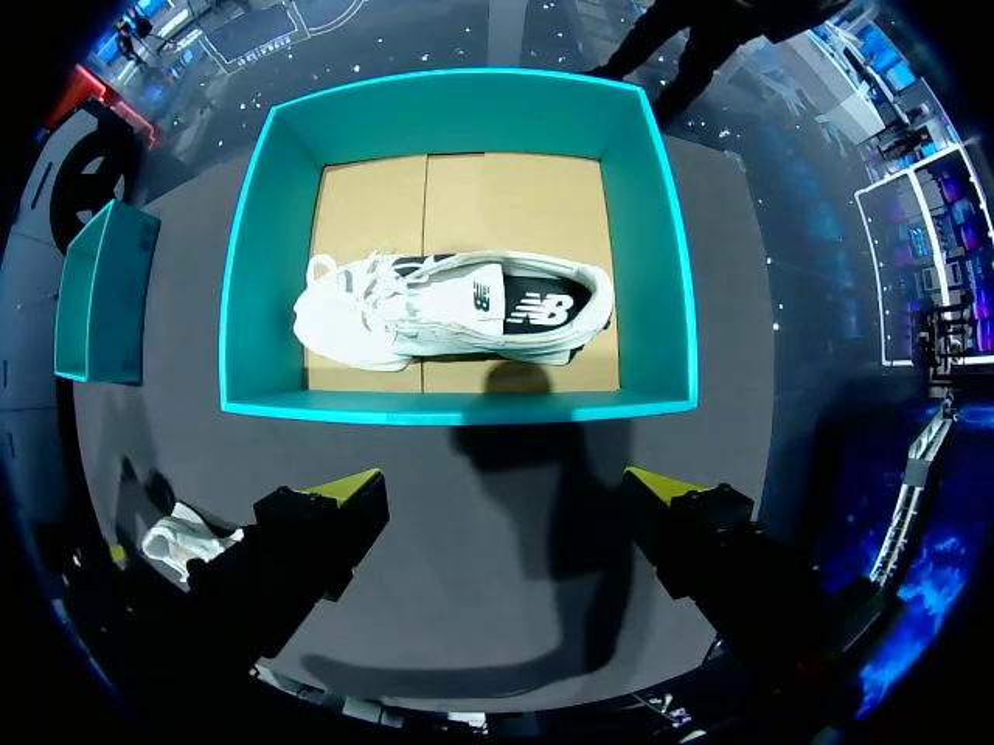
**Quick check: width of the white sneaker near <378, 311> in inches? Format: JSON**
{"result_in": 3.0}

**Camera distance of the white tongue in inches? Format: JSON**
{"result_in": 9.5}

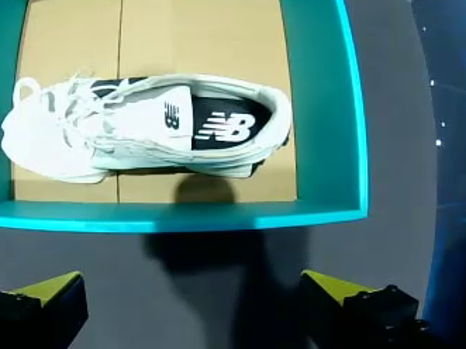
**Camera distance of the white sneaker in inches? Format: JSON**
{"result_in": 9.4}

